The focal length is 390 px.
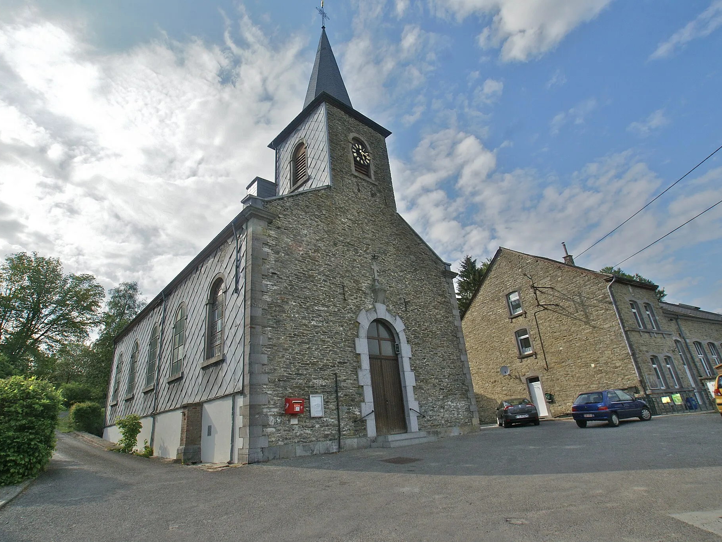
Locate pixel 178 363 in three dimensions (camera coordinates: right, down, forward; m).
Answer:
(-6.44, 3.24, 13.77)

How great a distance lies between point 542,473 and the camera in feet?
19.5

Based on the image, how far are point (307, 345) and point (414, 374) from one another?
416 centimetres

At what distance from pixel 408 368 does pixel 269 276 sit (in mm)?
5416

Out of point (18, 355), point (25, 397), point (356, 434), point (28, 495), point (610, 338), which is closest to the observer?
point (28, 495)

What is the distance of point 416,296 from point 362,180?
4.69 m

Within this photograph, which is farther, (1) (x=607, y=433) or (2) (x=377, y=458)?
(1) (x=607, y=433)

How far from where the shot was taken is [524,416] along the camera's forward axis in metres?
15.7

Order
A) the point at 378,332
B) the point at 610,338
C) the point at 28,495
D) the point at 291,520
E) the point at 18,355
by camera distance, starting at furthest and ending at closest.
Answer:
the point at 18,355
the point at 610,338
the point at 378,332
the point at 28,495
the point at 291,520

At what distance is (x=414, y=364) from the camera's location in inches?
507

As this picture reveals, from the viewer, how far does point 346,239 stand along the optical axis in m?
12.8

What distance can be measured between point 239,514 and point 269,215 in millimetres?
7671

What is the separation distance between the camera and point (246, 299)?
9.76 metres

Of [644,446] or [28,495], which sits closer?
[28,495]

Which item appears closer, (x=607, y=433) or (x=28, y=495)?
(x=28, y=495)

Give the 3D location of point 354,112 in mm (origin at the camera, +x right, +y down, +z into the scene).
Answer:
(-258, -6407, 15869)

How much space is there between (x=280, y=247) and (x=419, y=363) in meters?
6.00

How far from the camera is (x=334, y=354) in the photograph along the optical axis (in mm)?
10726

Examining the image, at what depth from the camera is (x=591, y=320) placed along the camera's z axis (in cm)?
1894

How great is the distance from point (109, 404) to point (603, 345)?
26205mm

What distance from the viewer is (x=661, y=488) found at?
4714 millimetres

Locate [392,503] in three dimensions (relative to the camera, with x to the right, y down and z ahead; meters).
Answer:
(0.38, 2.82, 4.80)

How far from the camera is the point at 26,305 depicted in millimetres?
29264
